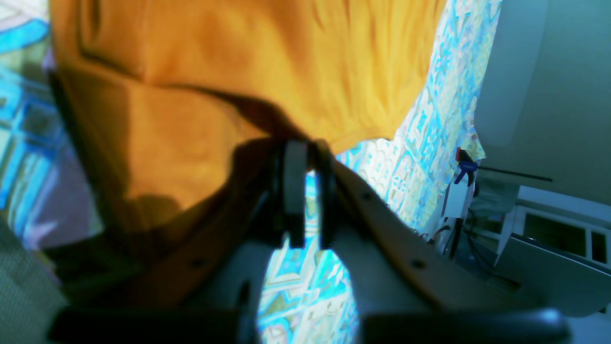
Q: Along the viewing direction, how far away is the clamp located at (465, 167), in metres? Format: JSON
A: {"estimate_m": 0.675}
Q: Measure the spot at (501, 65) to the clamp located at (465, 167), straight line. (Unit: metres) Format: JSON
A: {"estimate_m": 0.259}
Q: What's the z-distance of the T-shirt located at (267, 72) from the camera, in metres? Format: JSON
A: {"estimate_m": 0.099}
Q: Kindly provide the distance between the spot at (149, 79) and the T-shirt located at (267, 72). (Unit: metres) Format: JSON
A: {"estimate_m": 0.040}
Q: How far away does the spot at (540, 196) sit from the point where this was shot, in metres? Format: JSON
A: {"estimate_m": 2.747}
